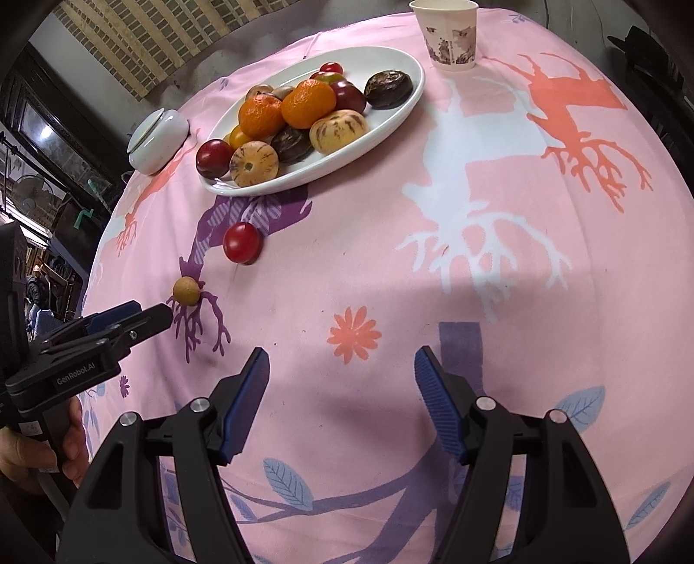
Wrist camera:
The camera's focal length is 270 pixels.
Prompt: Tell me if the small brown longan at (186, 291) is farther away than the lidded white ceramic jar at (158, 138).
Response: no

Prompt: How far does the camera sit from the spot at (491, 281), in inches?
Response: 5.3 in

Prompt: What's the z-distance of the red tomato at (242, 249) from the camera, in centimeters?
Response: 19.0 cm

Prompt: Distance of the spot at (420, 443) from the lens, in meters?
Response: 0.122 m

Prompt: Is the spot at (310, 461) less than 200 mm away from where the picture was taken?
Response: yes

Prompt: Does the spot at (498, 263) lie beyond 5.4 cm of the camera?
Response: yes

